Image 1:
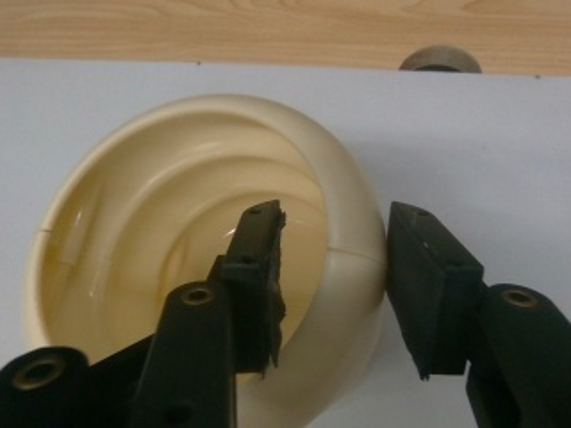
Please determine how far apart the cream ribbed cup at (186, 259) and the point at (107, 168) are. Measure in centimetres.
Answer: The 3D distance between the cream ribbed cup at (186, 259) and the point at (107, 168) comes to 5.6 cm.
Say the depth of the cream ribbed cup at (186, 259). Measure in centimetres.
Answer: In camera coordinates, the cream ribbed cup at (186, 259) has a depth of 15.3 cm.
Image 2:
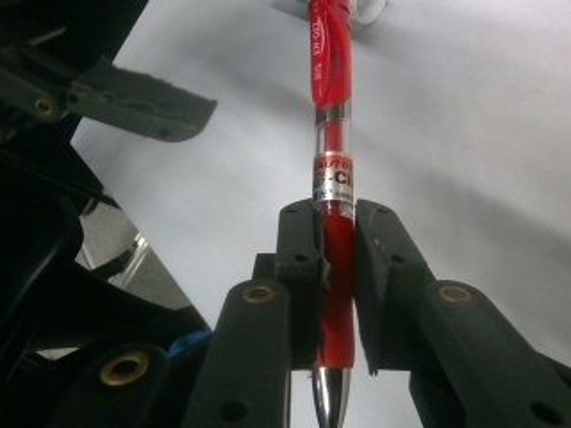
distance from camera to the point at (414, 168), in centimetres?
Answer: From where the picture was taken, the point at (414, 168) is about 18.3 cm away.
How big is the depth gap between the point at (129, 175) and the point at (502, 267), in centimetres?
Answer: With the point at (502, 267) set to zero depth, the point at (129, 175) sits at 17.6 cm.
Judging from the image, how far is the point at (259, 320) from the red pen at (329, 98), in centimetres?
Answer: The straight-line distance between the point at (259, 320) and the red pen at (329, 98) is 6.1 cm.
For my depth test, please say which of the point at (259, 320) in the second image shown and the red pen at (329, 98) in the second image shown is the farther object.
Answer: Of the point at (259, 320) in the second image shown and the red pen at (329, 98) in the second image shown, the one farther from the camera is the red pen at (329, 98) in the second image shown.
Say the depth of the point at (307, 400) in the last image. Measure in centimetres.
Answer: The point at (307, 400) in the last image appears at a camera distance of 18.5 cm.
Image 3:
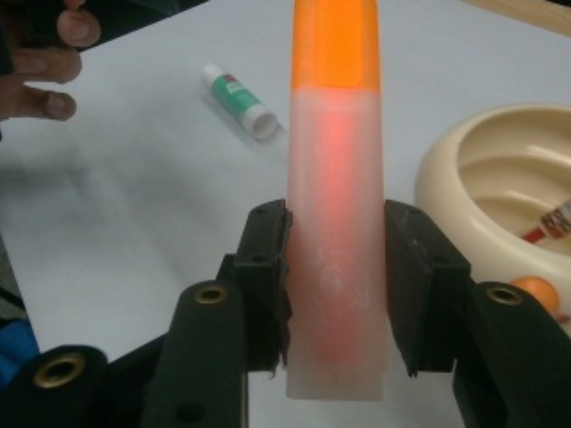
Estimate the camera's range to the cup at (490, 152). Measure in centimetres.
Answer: In camera coordinates, the cup at (490, 152) has a depth of 18.2 cm.
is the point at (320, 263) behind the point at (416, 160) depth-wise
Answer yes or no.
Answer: no
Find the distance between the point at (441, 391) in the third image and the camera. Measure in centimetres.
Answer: The estimated depth of the point at (441, 391) in the third image from the camera is 19.0 cm.
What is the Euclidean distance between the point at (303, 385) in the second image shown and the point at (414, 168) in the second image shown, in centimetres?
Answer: The actual distance between the point at (303, 385) in the second image shown and the point at (414, 168) in the second image shown is close to 11.8 cm.
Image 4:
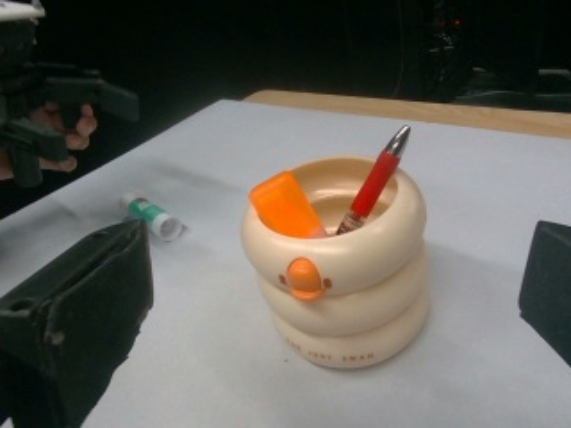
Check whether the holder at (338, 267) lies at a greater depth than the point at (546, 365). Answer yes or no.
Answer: no
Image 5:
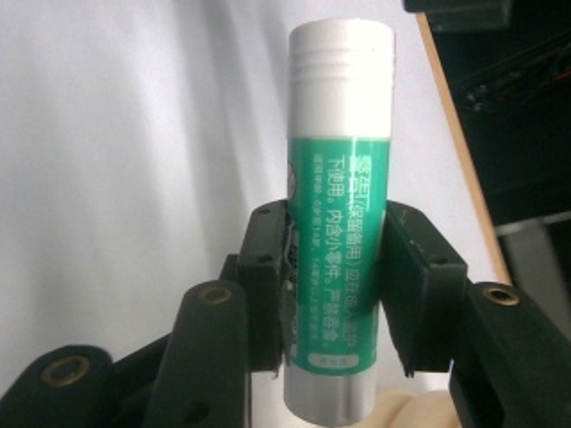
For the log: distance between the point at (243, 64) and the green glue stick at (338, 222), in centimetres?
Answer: Going straight from the point at (243, 64) to the green glue stick at (338, 222) covers 17.7 cm.
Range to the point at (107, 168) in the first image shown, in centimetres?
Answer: Measured from the camera, the point at (107, 168) in the first image shown is 10.7 cm away.
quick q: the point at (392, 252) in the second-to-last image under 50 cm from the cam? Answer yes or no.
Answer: yes
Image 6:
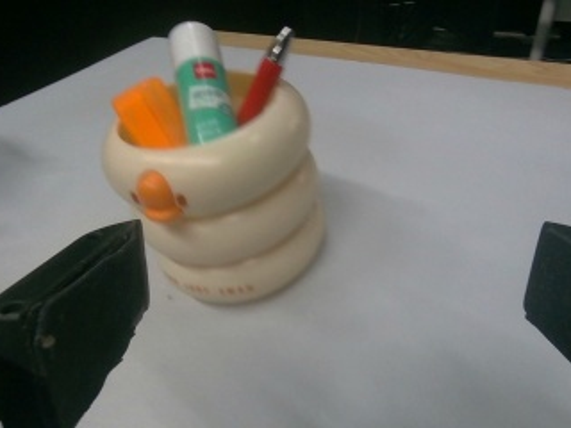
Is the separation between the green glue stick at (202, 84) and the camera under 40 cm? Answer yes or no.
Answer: yes
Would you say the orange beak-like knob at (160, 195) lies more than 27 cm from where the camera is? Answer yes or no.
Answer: no
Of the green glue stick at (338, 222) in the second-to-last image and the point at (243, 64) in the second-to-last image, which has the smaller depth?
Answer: The nearer to the camera, of the green glue stick at (338, 222) in the second-to-last image and the point at (243, 64) in the second-to-last image, is the green glue stick at (338, 222) in the second-to-last image.
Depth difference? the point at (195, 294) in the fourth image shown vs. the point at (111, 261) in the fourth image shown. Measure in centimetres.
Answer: Depth-wise, the point at (195, 294) in the fourth image shown exceeds the point at (111, 261) in the fourth image shown by 24.3 cm.
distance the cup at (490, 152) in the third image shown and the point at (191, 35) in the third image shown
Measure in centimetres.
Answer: The direct distance between the cup at (490, 152) in the third image shown and the point at (191, 35) in the third image shown works out to 38.0 cm.
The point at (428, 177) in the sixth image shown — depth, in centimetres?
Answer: The point at (428, 177) in the sixth image shown is at a depth of 27.0 cm.
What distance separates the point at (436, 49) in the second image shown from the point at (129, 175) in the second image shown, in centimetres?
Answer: The point at (436, 49) in the second image shown and the point at (129, 175) in the second image shown sit about 25.2 cm from each other.
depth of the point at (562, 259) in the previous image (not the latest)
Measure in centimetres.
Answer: The estimated depth of the point at (562, 259) in the previous image (not the latest) from the camera is 148.2 cm.
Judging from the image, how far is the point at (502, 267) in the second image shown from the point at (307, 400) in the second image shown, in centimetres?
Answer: Going straight from the point at (502, 267) in the second image shown to the point at (307, 400) in the second image shown covers 10.7 cm.
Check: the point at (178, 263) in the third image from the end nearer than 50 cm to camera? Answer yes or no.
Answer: yes
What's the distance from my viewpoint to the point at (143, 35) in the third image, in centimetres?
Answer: The depth of the point at (143, 35) in the third image is 46.1 cm.
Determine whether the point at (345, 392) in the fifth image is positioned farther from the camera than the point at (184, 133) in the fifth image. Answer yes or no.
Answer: no
